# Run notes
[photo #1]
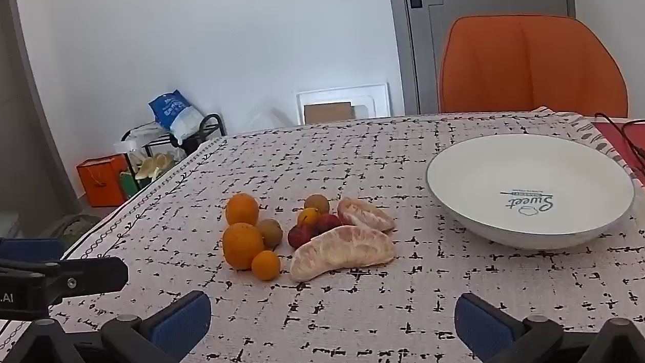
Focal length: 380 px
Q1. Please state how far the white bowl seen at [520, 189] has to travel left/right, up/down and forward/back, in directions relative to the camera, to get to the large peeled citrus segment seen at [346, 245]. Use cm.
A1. left 18.0, then down 4.8, then back 4.2

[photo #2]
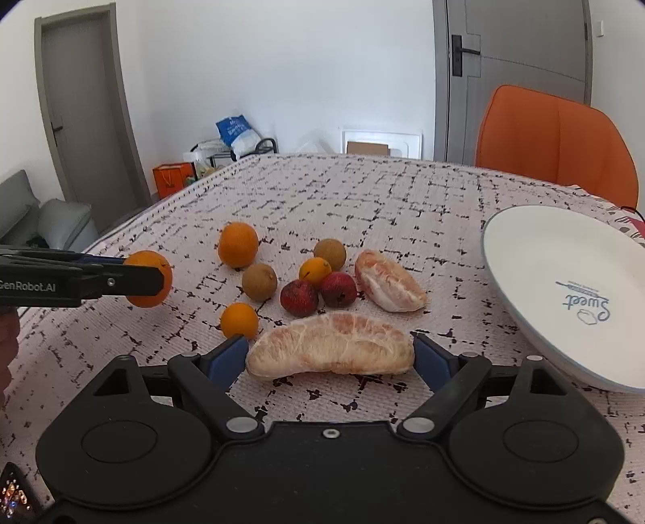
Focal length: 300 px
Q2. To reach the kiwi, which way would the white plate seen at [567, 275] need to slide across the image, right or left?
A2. left

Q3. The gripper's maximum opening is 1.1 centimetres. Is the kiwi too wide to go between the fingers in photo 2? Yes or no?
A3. Yes

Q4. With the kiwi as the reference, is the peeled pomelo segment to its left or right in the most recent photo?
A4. right

